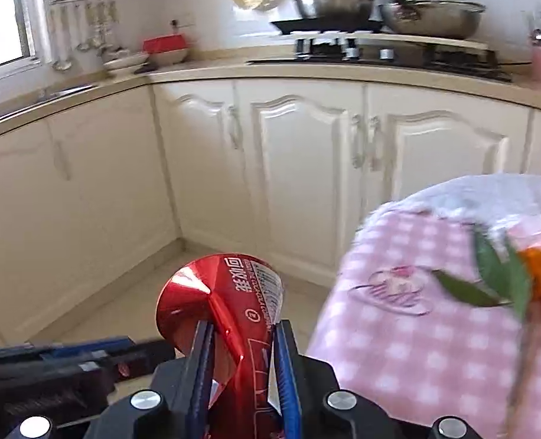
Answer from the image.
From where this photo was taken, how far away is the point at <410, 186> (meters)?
About 0.869 meters.
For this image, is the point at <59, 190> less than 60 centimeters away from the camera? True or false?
False.
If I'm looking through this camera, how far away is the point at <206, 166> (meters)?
About 1.265 meters.
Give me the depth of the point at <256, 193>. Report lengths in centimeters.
About 118.7 centimeters.
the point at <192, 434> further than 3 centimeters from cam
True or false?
True.
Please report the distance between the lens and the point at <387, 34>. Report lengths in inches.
About 33.2 inches.
